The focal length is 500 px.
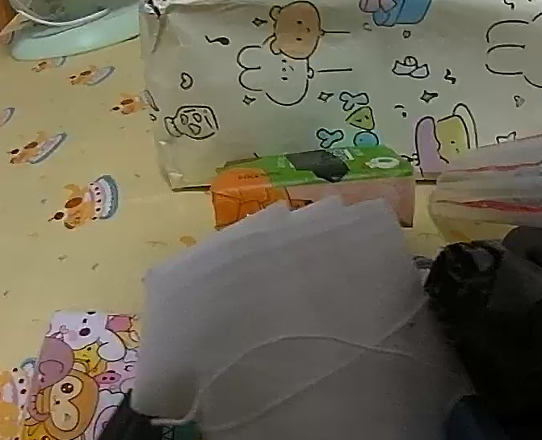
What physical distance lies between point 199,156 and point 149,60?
4.9cm

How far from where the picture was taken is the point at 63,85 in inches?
14.47

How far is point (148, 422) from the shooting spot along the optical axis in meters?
0.095

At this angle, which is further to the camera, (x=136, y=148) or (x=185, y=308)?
(x=136, y=148)

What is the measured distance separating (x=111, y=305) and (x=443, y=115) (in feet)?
0.525

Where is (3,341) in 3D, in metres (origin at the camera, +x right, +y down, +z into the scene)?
(-0.104, 0.044, 0.168)

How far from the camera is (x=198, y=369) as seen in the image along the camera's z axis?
9.7 cm

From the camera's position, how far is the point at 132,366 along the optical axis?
131 millimetres

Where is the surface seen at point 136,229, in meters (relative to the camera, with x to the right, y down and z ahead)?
(-0.060, 0.004, 0.218)

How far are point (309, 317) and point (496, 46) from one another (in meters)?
0.152

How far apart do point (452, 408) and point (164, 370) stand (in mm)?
63

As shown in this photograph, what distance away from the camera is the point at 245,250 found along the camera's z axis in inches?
4.31

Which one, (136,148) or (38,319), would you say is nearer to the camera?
(38,319)

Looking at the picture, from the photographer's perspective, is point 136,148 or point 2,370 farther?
point 136,148

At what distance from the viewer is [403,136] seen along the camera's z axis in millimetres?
215

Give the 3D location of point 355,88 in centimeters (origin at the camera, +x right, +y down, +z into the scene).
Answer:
(3.5, -5.5, 20.0)

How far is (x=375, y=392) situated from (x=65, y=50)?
17.58 inches

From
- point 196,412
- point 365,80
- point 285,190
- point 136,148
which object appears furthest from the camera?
point 136,148

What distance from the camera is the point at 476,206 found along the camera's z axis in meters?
0.175

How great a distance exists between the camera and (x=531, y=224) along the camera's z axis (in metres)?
0.149

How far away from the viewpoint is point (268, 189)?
17.1 cm

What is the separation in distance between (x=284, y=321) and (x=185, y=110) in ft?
0.416

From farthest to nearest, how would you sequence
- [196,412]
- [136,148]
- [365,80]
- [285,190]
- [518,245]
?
[136,148]
[365,80]
[285,190]
[518,245]
[196,412]
